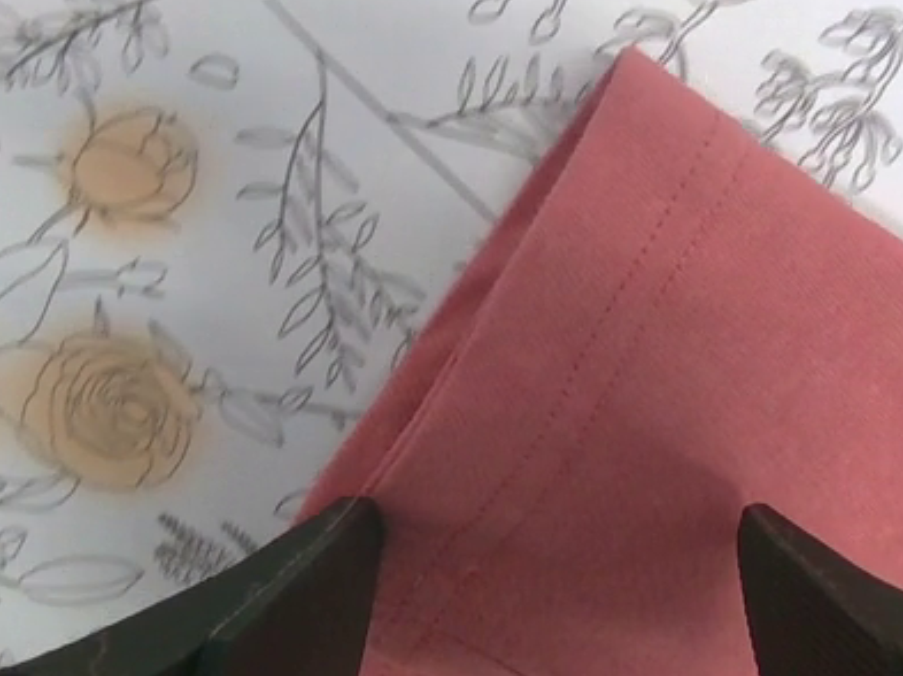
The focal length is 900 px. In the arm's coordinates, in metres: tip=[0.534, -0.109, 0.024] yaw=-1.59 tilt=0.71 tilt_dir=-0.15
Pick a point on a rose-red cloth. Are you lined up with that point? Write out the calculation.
Rose-red cloth: pixel (681, 336)
Going straight down, the gripper lands at: (549, 518)
Offset right in the picture ≈ 0.021 m
Offset up in the picture ≈ 0.030 m
Picture right, in the arm's axes = (cos(yaw), sin(yaw)) = (cos(-1.59), sin(-1.59)) = (-0.019, -1.000)
Picture up, in the arm's axes = (-sin(yaw), cos(yaw)) = (1.000, -0.019)
Move = offset right × picture right + offset up × picture up = 0.021 × (-0.019, -1.000) + 0.030 × (1.000, -0.019) = (0.030, -0.022) m
Goal = tip + move = (0.534, -0.109) + (0.030, -0.022) = (0.564, -0.131) m
Distance to move = √(0.030² + (-0.022)²) = 0.037 m
Lined up (within 0.02 m)? 0.037 ≥ 0.02, so no
